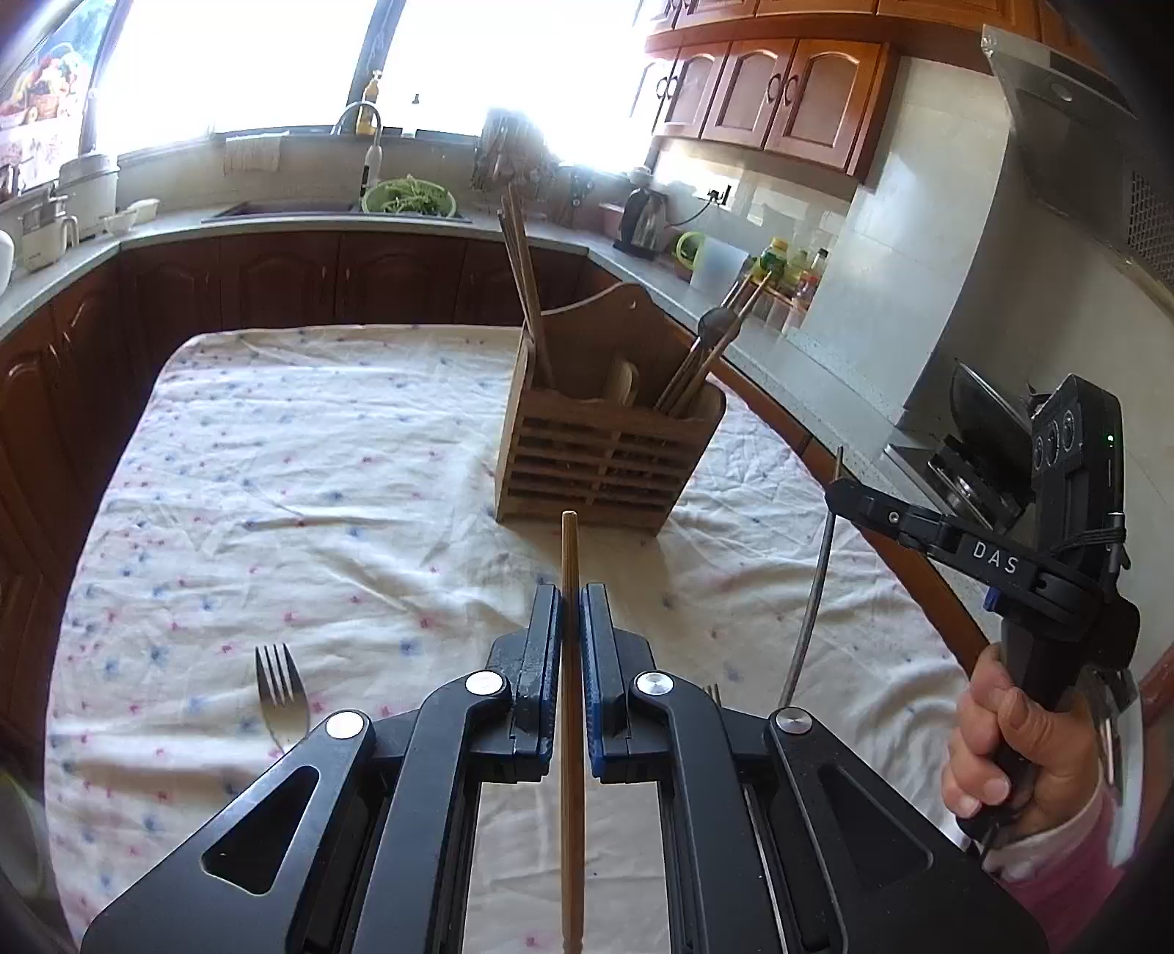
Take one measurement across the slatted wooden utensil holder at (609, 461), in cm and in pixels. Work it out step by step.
True span ≈ 18.7 cm
Opposite edges: (604, 524), (622, 284)
Span in the image = √((622 - 604)² + (524 - 284)²) = 241 px
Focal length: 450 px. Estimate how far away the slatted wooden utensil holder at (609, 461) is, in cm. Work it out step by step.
Distance from the camera = focal length · true span / span in the image = 450 · 18.7 / 241 = 34.9 cm
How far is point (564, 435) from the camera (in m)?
0.307
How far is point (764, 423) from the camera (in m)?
0.645
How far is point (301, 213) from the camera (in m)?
0.961
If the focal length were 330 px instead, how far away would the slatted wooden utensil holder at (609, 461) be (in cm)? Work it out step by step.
Distance from the camera = focal length · true span / span in the image = 330 · 18.7 / 241 = 25.6 cm
